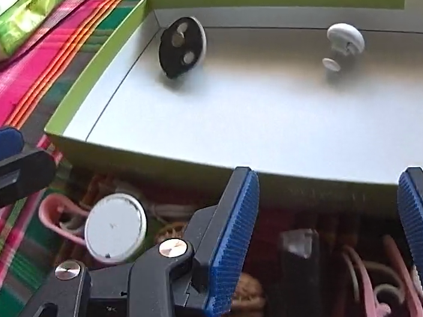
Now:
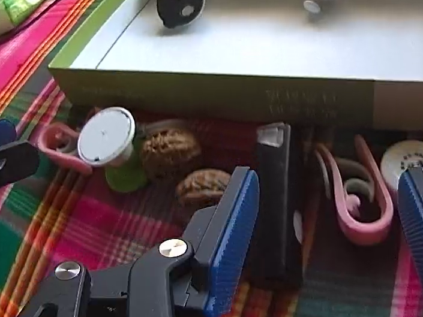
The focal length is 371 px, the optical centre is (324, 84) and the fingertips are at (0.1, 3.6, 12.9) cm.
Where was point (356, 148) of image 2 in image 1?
[385, 249]
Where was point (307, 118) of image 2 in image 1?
[332, 208]
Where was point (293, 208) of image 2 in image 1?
out of view
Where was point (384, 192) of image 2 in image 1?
[415, 299]
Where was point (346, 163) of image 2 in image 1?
[376, 268]
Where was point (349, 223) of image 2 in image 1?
out of view
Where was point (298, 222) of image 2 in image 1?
out of view
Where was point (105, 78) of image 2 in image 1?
[108, 152]
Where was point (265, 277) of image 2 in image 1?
out of view
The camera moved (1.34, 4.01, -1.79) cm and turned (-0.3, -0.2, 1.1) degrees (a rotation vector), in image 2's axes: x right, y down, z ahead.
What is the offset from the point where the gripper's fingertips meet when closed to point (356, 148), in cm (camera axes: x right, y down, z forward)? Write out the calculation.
Same point in image 1: (385, 249)
Lens distortion: too large to triangulate
Estimated depth ~ 16.0 cm
Right of the camera = (x - centre x) * depth / focal length = (356 - 324) * 16.0 / 371 = 1.4 cm
Down from the camera = (y - centre y) * depth / focal length = (148 - 84) * 16.0 / 371 = 2.8 cm
Offset = (right, down, depth) - fingertips = (1.4, 2.8, 16.0) - (0.1, 3.6, 12.9) = (1.3, -0.8, 3.1) cm
Between the fingers? no
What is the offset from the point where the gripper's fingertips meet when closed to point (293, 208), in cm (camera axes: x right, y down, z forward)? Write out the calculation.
Same point in image 1: out of view, so can't triangulate
Estimated depth ~ 13.3 cm
Right of the camera ~ -1.2 cm
Down from the camera ~ 4.7 cm
Offset = (right, down, depth) - fingertips = (-1.2, 4.7, 13.3) - (0.1, 3.6, 12.9) = (-1.3, 1.1, 0.4) cm
Between the fingers? maybe
